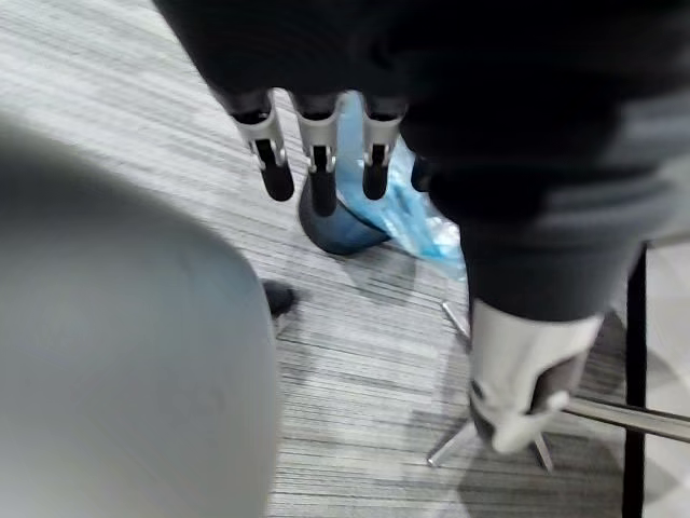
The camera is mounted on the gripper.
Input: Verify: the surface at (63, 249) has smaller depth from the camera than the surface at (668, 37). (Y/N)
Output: N.
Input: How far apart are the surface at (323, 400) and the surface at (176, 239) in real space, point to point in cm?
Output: 52.7cm.
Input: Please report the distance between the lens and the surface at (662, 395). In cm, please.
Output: 82.6cm.
